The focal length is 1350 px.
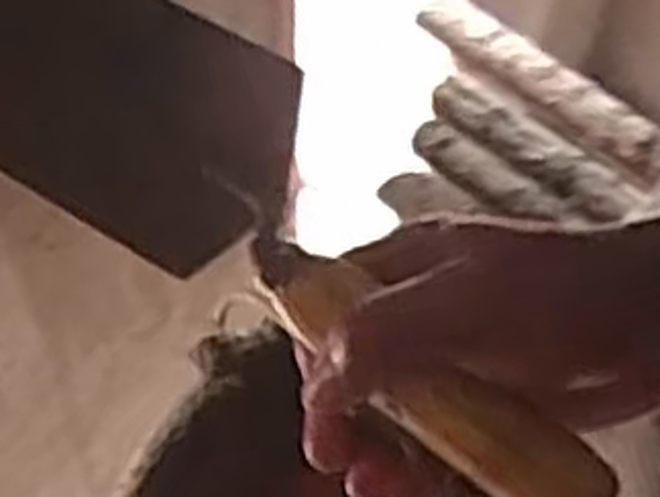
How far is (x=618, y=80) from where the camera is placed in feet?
8.282

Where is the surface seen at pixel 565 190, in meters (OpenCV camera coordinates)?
(0.227, -0.055, 1.312)

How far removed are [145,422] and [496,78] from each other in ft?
2.498

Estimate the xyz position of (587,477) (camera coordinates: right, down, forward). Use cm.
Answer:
(8.0, 7.1, 41.6)

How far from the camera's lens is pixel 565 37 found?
8.077ft

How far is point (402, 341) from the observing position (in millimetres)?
412

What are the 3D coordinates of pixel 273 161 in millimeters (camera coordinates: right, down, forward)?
(-19, -30, 467)

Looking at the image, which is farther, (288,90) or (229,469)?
(229,469)

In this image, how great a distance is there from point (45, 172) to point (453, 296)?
0.513 ft

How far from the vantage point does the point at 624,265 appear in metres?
0.416

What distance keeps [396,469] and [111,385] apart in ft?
4.302

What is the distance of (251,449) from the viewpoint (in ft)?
2.529

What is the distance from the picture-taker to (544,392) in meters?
0.415

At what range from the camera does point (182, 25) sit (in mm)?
448

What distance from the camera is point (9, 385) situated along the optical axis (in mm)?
1522

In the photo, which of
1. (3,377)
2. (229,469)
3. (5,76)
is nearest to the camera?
(5,76)

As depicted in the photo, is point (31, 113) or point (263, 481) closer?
point (31, 113)

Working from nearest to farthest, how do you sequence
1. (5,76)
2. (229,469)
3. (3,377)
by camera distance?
(5,76) → (229,469) → (3,377)

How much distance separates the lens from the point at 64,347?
61.94 inches

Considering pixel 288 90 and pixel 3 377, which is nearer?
pixel 288 90

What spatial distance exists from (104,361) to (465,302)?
4.295 feet

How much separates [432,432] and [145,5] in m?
0.167

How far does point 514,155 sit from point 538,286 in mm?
920
